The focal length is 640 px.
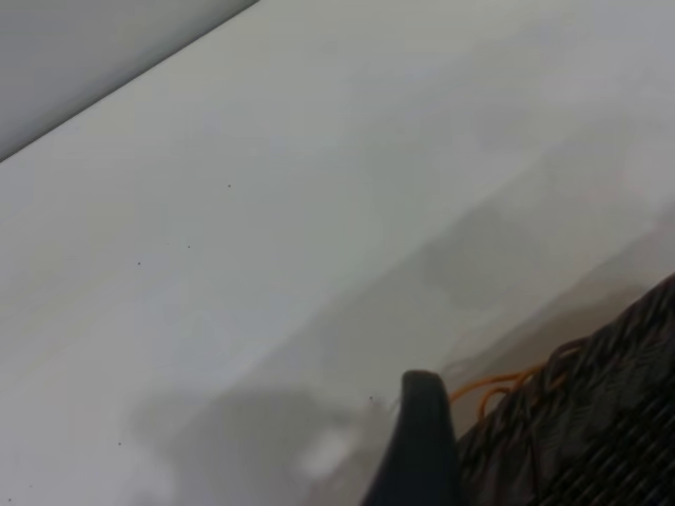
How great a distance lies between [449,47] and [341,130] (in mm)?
84

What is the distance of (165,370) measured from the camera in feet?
1.073

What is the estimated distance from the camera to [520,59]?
37.9 cm

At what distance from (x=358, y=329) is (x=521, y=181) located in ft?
0.395

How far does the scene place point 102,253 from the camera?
0.342 meters

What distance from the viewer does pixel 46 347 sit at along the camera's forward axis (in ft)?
1.065

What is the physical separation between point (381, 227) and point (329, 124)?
2.75 inches

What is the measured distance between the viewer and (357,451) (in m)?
0.313

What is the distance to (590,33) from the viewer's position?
0.382 meters

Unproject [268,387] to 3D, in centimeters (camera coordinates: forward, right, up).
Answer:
(32.4, -3.8, -6.4)

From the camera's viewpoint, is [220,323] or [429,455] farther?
[220,323]

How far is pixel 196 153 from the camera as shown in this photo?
36.1cm

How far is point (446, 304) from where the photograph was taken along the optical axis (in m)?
0.335

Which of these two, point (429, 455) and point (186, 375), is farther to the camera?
point (186, 375)

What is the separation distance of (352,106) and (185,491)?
225mm

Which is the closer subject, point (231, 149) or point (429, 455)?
point (429, 455)

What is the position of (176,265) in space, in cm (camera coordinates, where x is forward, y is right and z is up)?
(34.3, -8.9, -0.2)

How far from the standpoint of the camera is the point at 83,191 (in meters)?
0.351

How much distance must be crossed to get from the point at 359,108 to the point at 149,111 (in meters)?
0.119

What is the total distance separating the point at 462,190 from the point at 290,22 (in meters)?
0.149

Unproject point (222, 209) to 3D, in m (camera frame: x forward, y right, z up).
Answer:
(0.351, -0.067, 0.028)
